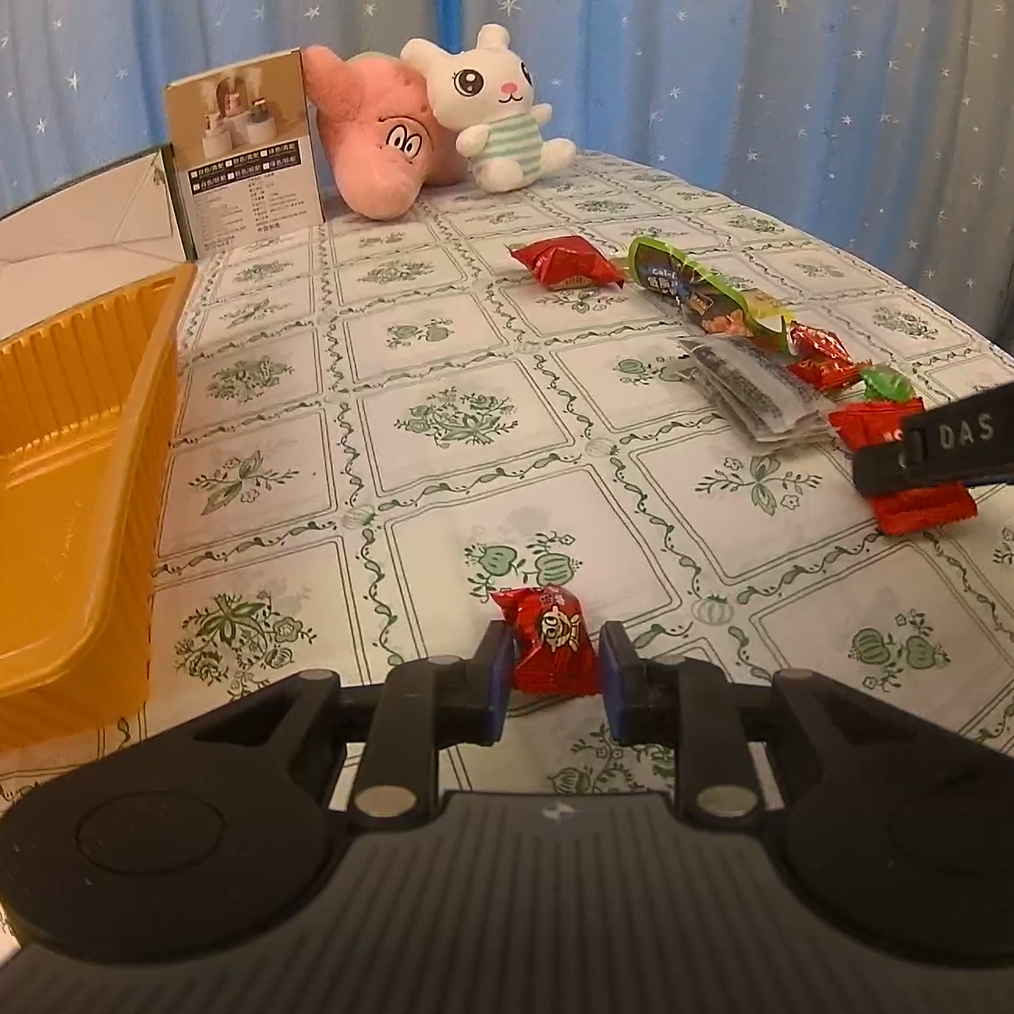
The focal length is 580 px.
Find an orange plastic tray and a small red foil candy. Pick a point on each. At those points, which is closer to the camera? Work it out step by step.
Orange plastic tray: at (62, 416), depth: about 25.5 cm
Small red foil candy: at (556, 649), depth: about 14.7 cm
Compare the depths: 14.7 < 25.5
Closer: small red foil candy
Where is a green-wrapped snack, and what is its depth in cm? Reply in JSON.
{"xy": [885, 385], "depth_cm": 23.7}
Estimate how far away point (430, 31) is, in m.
0.538
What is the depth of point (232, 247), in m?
0.460
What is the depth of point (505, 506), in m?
0.215
